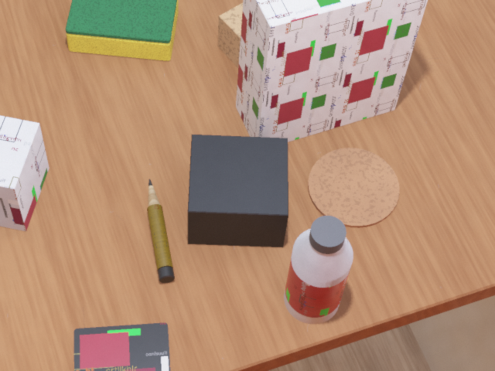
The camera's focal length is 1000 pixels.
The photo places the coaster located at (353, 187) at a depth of 1.013 metres.
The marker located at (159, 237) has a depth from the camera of 0.959 metres.
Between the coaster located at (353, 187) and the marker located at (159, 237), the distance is 0.204 metres.
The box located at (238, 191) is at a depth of 0.934 metres.
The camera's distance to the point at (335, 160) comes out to 1.029 metres.
